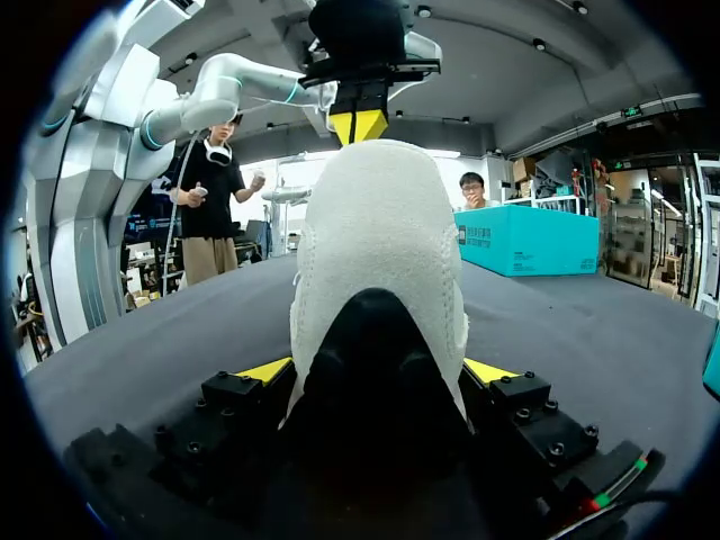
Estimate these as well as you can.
Between the surface at x=335, y=221 and the surface at x=185, y=348, which is at greater depth?
Answer: Probably the surface at x=185, y=348.
What's the spatial distance between the surface at x=362, y=219 and the surface at x=185, y=348? (in cm)
Answer: roughly 20.3 cm
which one is more distant the surface at x=534, y=140 or the white shoe at x=377, y=225
Answer: The surface at x=534, y=140, by depth.
